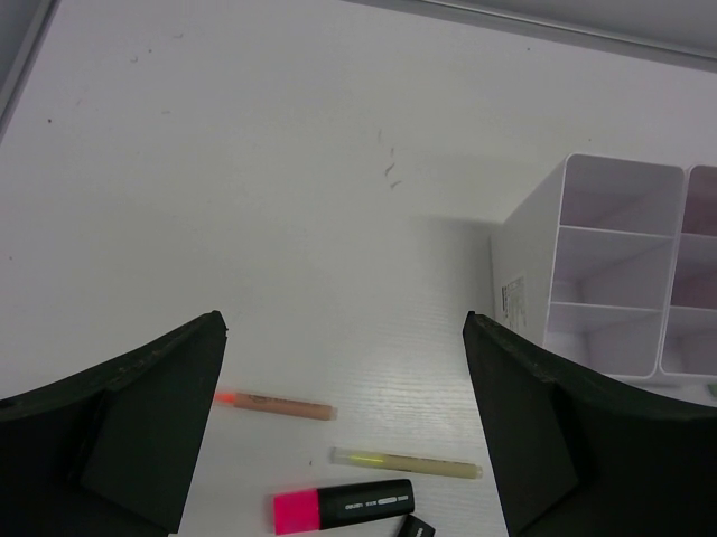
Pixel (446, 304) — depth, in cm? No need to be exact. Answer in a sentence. The distance between the lens and pixel (446, 304) is 40 cm.
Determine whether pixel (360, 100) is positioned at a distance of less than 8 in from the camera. No.
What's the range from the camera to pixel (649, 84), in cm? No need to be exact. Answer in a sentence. Pixel (649, 84) is at a depth of 53 cm.
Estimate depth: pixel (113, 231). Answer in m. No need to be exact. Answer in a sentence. Pixel (113, 231) sits 0.37 m from the camera.
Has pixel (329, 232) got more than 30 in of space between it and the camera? No.
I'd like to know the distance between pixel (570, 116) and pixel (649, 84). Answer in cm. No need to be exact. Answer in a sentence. The straight-line distance between pixel (570, 116) and pixel (649, 84) is 13 cm.
